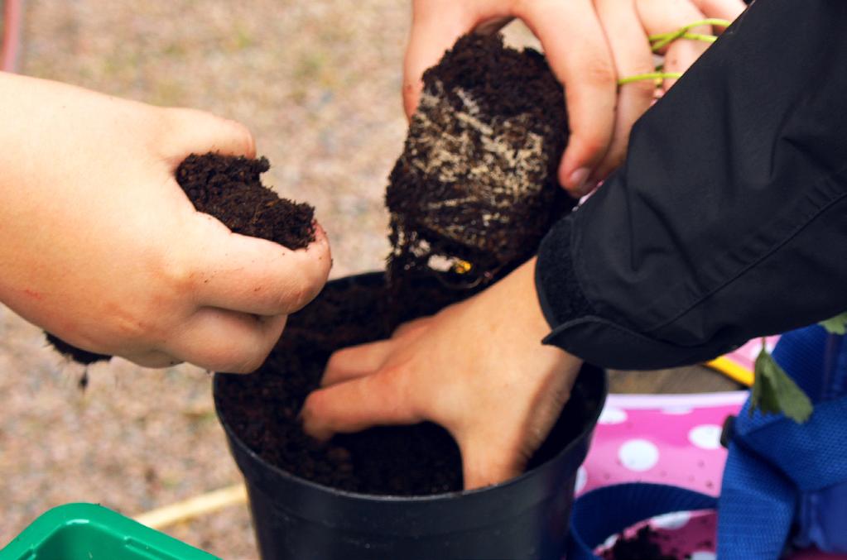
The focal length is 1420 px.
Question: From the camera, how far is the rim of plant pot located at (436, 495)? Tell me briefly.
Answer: Its depth is about 0.648 m.

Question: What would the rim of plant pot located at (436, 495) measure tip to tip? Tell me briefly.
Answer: Approximately 0.170 m.

